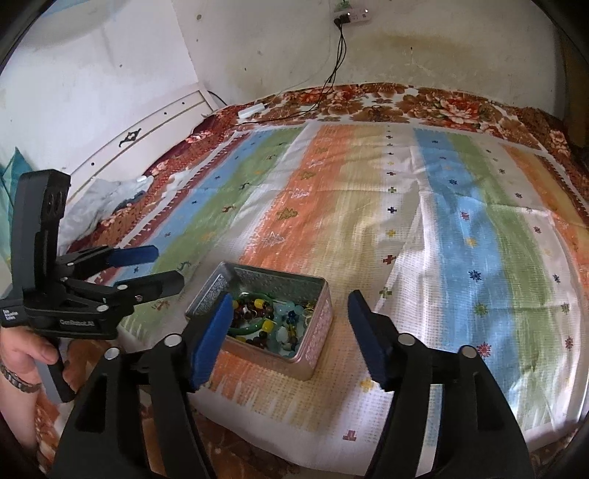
What's nearer the camera in this picture, pixel (424,253) or pixel (353,219)? Tell me briefly.
Pixel (424,253), it seems.
What's nearer the camera in this picture, pixel (169,172) or pixel (435,367)? Tell me briefly.
Pixel (435,367), it seems.
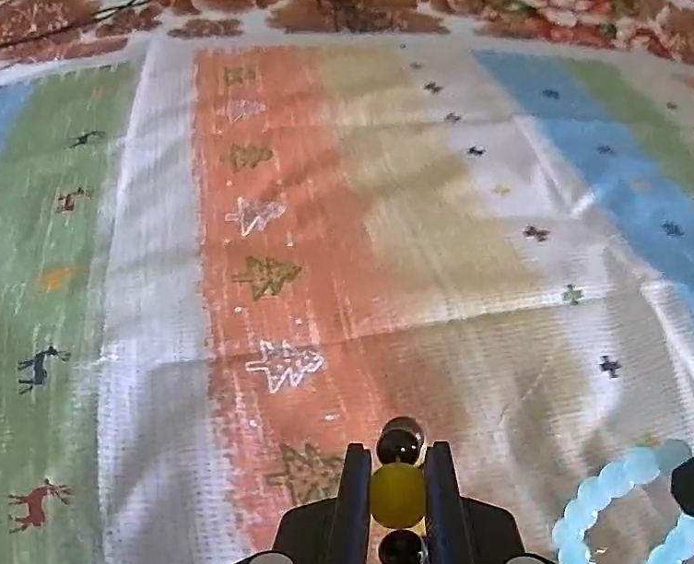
What's nearer the camera in this picture, pixel (439,324) or pixel (188,531)? Tell me briefly.
Pixel (188,531), it seems.
What's nearer the camera in this picture, pixel (81,468) or pixel (159,116)? Tell me briefly.
Pixel (81,468), it seems.
